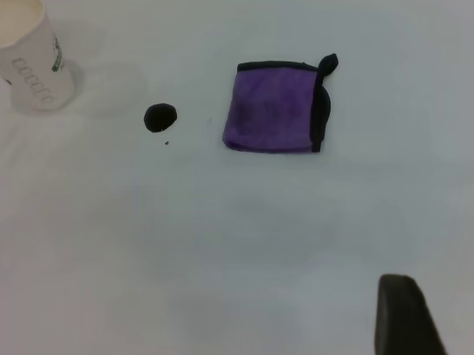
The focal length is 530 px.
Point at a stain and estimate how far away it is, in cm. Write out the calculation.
Position in the image: (161, 115)
Endpoints: (144, 117), (176, 117)
Apparent size = 176 - 144 = 32 px
Real size ≈ 3.8 cm
Depth = focal length * real size / apparent size = 530 * 3.8 / 32 = 62.9 cm
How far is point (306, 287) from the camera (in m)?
0.491
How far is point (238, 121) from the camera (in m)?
0.591
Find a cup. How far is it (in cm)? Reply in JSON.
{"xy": [33, 69], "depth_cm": 56.3}
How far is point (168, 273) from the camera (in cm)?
50.8
